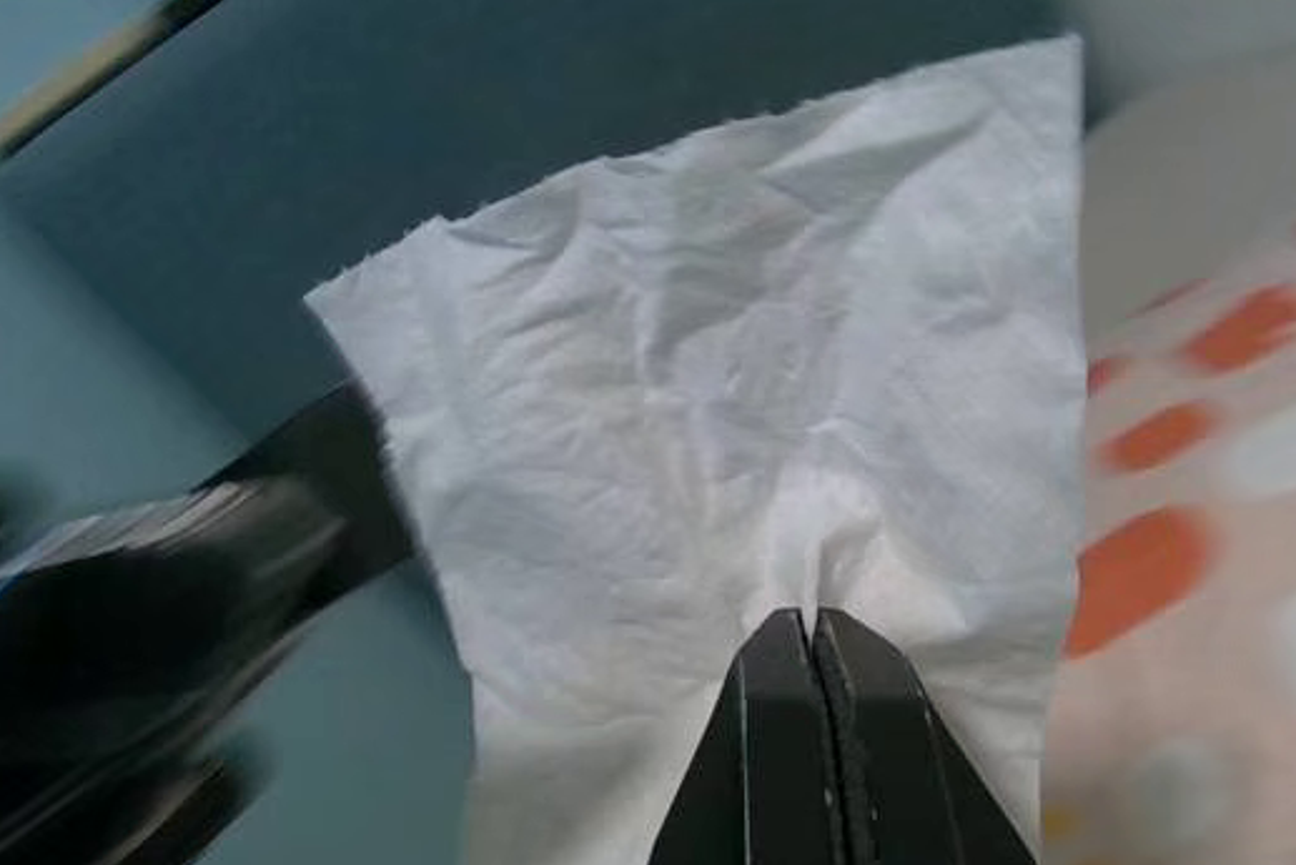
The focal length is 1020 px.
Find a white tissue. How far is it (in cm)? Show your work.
Position in the image: (755, 367)
Edges: (451, 624), (1079, 507)
Size in the image = √((1079 - 451)² + (624 - 507)²) = 639 px
True size ≈ 7.9 cm
Depth = focal length · true size / size in the image = 1020 · 7.9 / 639 = 12.6 cm
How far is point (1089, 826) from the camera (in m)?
0.349
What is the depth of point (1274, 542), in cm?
35.2
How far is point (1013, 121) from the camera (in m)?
0.112
